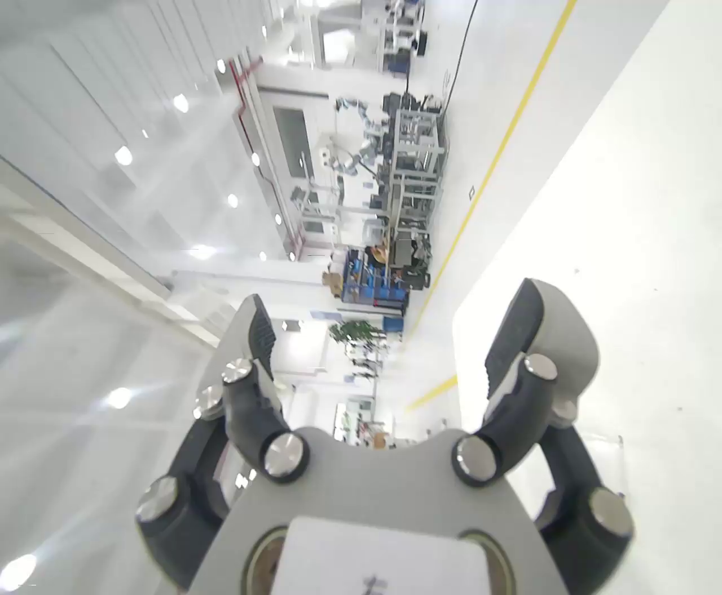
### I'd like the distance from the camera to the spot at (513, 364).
8 centimetres

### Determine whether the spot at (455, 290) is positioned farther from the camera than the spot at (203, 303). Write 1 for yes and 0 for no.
0

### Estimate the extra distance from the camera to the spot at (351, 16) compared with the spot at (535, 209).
501 centimetres

